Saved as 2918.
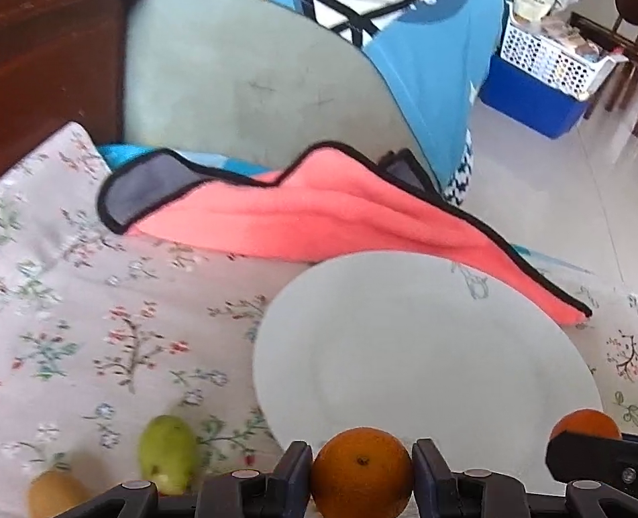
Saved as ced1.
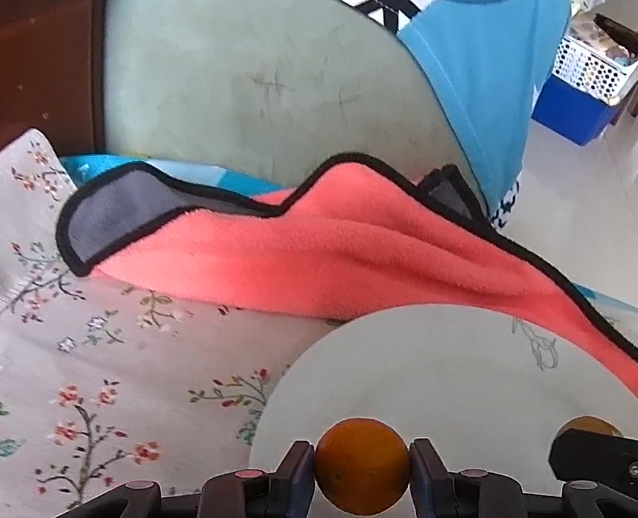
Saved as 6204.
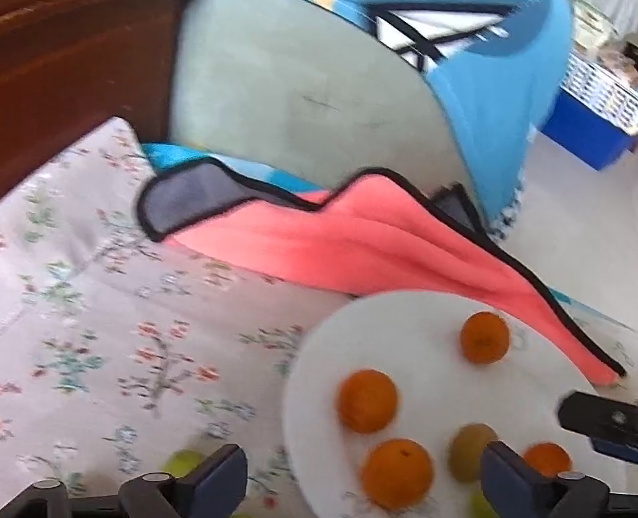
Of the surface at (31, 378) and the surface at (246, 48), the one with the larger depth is the surface at (246, 48).
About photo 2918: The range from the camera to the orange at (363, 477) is 130 mm.
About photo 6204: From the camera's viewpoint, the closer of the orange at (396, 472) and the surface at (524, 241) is the orange at (396, 472).
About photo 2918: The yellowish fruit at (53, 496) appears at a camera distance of 169 mm.
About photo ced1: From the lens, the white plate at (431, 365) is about 232 mm away.
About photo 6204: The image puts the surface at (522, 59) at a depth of 324 mm.
